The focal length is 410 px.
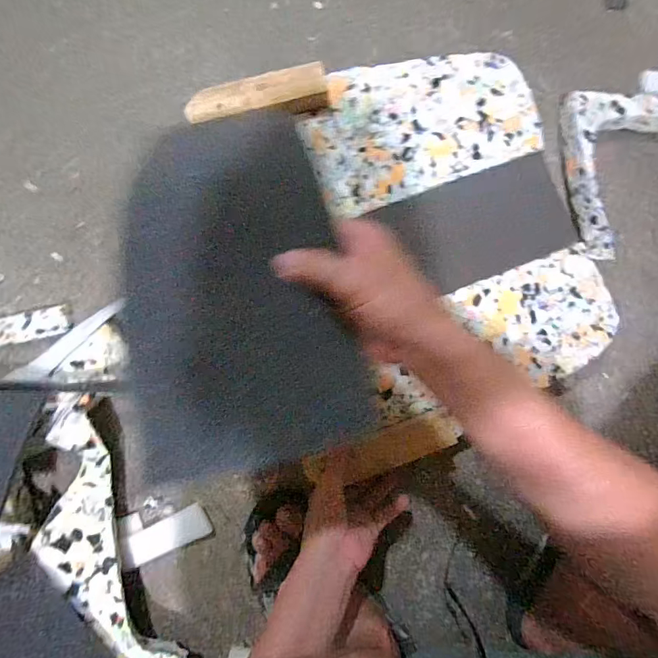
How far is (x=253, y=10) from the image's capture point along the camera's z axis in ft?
1.887

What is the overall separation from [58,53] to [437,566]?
2.762ft

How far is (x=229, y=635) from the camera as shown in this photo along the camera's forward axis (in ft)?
1.627

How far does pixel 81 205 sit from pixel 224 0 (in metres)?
0.348

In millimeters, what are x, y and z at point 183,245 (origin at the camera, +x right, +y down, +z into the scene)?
(-180, -103, 507)

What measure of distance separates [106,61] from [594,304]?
0.721 m

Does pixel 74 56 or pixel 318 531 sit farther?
pixel 74 56

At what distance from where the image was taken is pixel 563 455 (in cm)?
25.3

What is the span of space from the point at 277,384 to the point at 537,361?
32.6 cm

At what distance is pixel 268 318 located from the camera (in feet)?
1.744

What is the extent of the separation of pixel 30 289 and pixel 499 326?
586 mm

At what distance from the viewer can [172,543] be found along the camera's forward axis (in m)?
0.497

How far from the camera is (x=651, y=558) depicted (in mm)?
242

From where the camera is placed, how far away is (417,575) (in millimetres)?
521

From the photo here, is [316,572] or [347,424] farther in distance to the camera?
[347,424]

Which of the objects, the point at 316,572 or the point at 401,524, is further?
the point at 401,524

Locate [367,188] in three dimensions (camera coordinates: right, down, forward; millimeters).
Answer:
(48, -175, 511)

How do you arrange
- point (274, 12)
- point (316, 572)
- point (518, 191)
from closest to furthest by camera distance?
point (316, 572) < point (518, 191) < point (274, 12)

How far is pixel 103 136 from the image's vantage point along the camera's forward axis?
549 mm

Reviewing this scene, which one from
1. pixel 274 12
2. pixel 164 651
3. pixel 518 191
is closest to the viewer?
pixel 164 651

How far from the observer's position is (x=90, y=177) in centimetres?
54.1

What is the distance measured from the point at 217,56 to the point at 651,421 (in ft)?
2.560

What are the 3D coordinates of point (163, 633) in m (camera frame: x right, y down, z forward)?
(-0.198, 0.366, 0.493)
